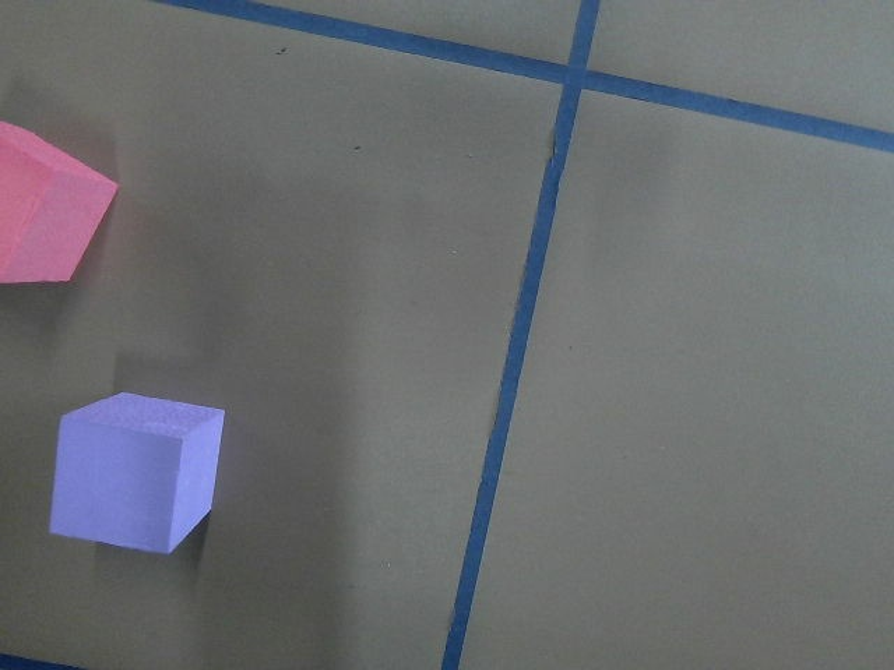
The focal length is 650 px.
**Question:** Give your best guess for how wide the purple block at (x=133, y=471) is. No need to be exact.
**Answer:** ~8 cm

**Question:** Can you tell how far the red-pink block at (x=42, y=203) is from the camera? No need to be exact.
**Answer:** ~30 cm

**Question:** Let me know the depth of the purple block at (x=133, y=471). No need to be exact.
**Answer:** ~31 cm

